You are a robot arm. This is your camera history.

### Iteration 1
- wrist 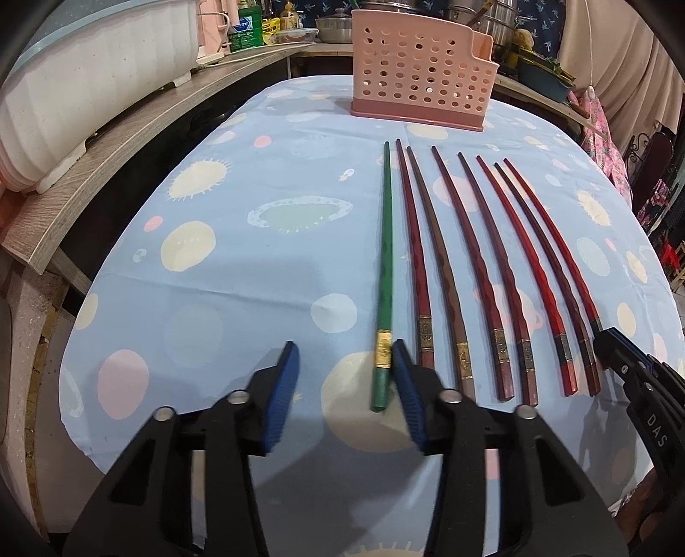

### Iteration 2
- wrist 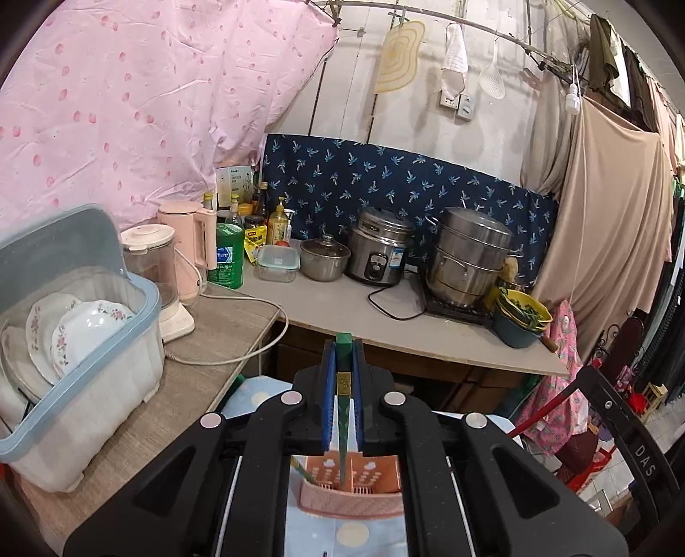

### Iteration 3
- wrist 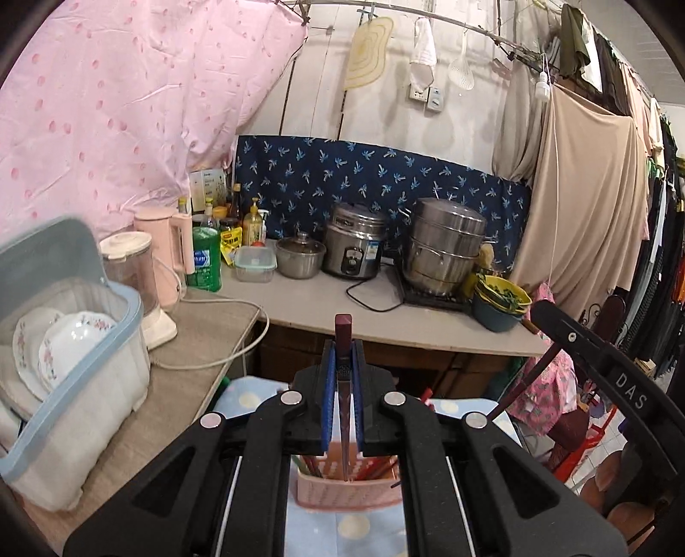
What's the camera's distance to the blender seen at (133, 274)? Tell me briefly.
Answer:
Maybe 41.2 centimetres.
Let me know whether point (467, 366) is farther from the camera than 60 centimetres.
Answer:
yes
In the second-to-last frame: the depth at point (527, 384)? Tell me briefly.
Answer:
Roughly 83.6 centimetres.
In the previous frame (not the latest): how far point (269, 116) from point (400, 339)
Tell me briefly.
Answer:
About 102.6 centimetres apart.
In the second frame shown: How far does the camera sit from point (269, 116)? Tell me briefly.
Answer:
About 95.6 centimetres from the camera.
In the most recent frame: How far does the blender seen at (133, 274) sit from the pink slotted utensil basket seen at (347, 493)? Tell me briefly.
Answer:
roughly 54.2 centimetres
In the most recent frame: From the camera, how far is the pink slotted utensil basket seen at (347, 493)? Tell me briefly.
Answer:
Maybe 26.0 centimetres.
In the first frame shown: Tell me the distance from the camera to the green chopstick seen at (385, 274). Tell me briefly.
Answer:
15.1 centimetres from the camera.
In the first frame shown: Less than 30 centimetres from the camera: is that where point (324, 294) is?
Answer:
yes
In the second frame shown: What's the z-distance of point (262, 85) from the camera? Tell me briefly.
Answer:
Point (262, 85) sits about 77.8 centimetres away.
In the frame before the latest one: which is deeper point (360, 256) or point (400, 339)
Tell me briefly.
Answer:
Point (360, 256) lies farther out.
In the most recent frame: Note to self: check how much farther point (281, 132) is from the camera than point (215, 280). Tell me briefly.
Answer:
37.4 centimetres, approximately.
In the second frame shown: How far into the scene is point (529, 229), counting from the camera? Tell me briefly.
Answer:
Somewhere near 98.7 centimetres.
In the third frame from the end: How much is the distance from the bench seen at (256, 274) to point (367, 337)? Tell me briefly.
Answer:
Around 7.5 centimetres.
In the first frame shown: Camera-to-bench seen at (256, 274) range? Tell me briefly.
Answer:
The bench seen at (256, 274) sits about 15.2 centimetres away.
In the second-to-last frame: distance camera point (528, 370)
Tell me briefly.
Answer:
Estimated at 68.2 centimetres.
